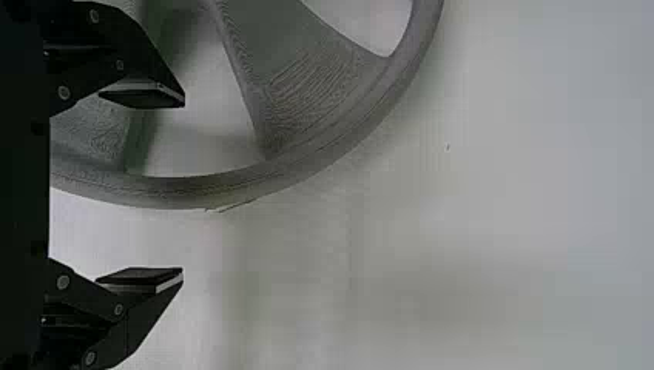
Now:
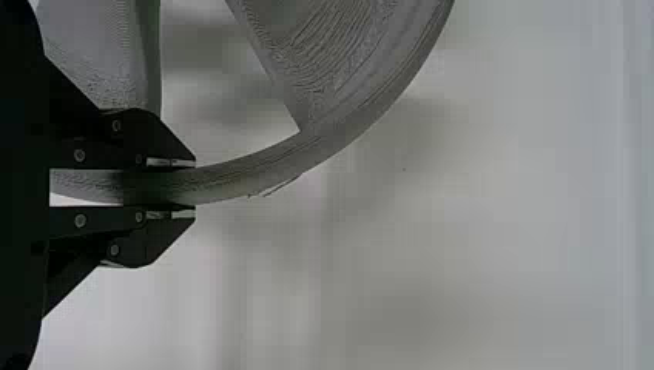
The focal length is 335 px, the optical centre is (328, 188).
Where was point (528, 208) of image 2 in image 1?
[602, 198]
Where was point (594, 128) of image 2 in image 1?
out of view
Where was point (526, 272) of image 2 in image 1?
[597, 276]
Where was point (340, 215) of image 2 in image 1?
[369, 203]
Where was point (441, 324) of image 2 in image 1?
[491, 338]
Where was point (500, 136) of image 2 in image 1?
[570, 106]
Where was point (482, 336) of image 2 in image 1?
[539, 353]
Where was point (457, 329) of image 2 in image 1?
[510, 344]
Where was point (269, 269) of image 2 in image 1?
[281, 269]
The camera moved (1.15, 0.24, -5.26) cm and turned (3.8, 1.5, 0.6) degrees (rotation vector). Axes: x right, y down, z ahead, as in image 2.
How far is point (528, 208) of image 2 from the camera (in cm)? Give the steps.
In image 1: (602, 198)
Lens distortion: small
With the camera's turn undone = (602, 198) rotated by (-3.8, -1.5, -0.6) degrees = (589, 217)
Disparity in x = 589 - 528 = 61 px
Pixels from centre = 589 - 328 = 261 px
Depth = (focal length * move right - pixels from centre * move ahead) / disparity = (335 * 1.15 - 261 * (-5.26)) / 61 = (385.25 - (-1372.86)) / 61 = 1758.11 / 61 = 28.8 cm
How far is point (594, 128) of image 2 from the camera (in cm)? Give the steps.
In image 1: out of view, so can't triangulate
Depth ≈ 29.8 cm
